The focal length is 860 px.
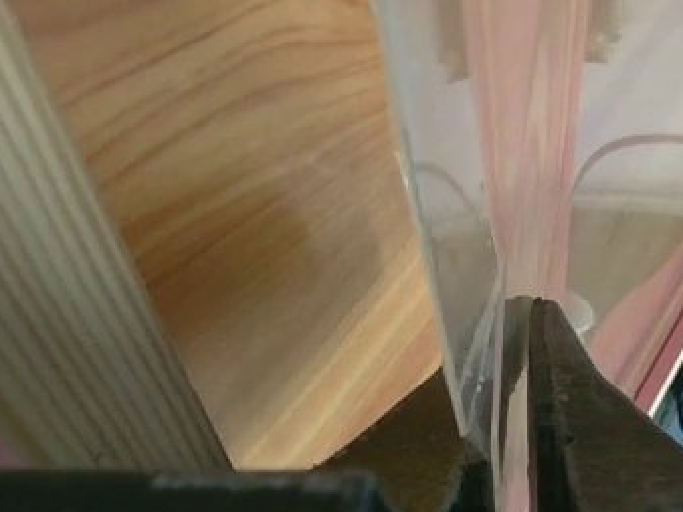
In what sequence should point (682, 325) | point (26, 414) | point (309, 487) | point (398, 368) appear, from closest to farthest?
point (309, 487), point (26, 414), point (398, 368), point (682, 325)

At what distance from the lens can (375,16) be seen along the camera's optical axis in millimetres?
121

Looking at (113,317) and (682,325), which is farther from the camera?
(682,325)

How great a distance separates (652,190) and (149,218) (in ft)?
0.771

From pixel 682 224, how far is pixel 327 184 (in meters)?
0.269

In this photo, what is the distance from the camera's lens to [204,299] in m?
0.117

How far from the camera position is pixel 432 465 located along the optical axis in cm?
7.9

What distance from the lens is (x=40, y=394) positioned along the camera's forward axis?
0.086 meters

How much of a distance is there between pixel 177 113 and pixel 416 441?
0.147 feet

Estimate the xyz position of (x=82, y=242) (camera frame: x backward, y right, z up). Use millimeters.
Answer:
(-85, -23, 1)

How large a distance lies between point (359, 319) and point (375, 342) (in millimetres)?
11

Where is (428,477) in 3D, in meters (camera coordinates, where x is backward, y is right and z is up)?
(-0.076, 0.008, -0.019)

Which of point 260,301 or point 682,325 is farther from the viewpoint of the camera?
point 682,325

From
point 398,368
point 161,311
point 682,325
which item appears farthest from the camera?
point 682,325

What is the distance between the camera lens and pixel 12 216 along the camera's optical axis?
3.05 inches

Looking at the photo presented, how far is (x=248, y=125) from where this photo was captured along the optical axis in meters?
0.110

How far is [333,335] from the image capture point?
148mm

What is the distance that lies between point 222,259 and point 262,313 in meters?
0.015

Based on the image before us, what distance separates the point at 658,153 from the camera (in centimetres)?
28.5

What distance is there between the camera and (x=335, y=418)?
0.161m

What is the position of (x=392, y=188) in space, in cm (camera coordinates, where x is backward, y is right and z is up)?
(-14.5, 0.9, 1.1)

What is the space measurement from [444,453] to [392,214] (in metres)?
0.071

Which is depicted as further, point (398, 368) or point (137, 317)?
point (398, 368)
